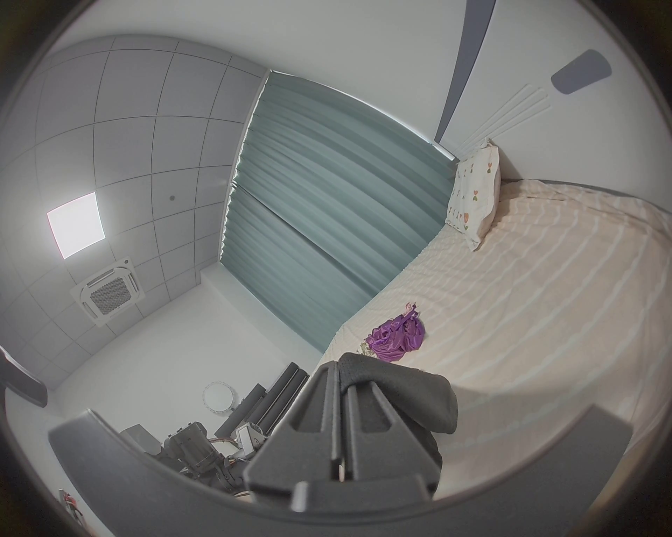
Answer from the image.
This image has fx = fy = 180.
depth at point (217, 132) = 157.1 centimeters
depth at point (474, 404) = 24.7 centimeters
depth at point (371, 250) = 193.0 centimeters
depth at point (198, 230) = 236.2 centimeters
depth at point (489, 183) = 52.2 centimeters
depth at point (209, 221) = 244.6 centimeters
